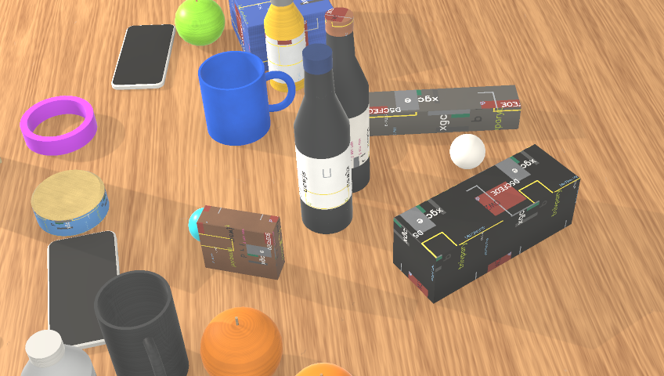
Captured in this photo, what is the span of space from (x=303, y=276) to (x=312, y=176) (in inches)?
4.36

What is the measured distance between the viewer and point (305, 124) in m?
0.94

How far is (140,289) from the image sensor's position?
878 millimetres

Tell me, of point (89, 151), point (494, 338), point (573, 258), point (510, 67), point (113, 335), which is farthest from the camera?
point (510, 67)

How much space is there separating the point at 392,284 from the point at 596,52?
517 millimetres

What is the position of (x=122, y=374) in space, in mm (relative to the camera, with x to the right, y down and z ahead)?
(-201, 179, 869)

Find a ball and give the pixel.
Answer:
(467,151)

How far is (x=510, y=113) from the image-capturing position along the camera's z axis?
3.751 feet

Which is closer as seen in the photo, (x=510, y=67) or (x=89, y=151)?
(x=89, y=151)

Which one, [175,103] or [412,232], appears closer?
[412,232]

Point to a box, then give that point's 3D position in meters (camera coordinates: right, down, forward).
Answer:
(241, 242), at (-0.096, 0.058, 0.963)

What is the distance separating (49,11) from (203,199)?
51.8 cm

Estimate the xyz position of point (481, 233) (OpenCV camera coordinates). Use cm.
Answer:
(15.4, 4.7, 93.3)

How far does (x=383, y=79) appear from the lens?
125.0 centimetres

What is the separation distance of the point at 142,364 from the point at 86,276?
0.19 meters

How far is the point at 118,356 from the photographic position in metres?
0.85

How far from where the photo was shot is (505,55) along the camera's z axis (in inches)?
50.38

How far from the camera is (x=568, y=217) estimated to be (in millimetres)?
1021

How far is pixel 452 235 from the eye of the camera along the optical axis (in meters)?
0.93
